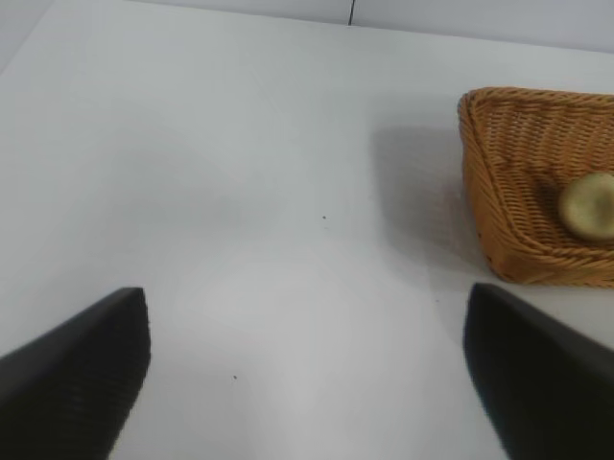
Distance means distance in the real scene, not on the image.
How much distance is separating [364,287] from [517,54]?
439 mm

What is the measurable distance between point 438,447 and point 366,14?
1.773ft

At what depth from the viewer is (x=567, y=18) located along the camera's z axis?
2.163ft

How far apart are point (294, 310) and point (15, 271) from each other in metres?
0.225

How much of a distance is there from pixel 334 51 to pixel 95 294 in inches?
16.34

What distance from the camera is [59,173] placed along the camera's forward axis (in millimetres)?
468

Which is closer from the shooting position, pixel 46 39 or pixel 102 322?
pixel 102 322

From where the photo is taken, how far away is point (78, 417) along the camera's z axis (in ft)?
0.295

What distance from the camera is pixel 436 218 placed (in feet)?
1.569

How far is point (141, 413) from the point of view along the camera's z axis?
34.1cm

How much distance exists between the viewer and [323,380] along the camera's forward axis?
365mm

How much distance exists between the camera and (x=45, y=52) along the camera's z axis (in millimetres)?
579

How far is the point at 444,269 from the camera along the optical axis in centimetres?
44.0

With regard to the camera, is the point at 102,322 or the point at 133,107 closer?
the point at 102,322

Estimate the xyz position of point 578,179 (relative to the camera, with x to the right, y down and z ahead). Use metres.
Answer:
(0.239, -0.034, 0.450)

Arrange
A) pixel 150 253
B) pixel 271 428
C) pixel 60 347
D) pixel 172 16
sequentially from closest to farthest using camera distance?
1. pixel 60 347
2. pixel 271 428
3. pixel 150 253
4. pixel 172 16

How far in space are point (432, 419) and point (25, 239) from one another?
35.6 centimetres

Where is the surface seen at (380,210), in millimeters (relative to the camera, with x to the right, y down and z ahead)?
(65, -6, 477)

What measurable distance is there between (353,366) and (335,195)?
0.567ft

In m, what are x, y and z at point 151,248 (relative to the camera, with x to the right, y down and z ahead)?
(-0.138, 0.027, 0.426)

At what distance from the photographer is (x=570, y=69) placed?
0.657 m

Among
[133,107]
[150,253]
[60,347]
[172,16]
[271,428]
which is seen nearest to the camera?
[60,347]
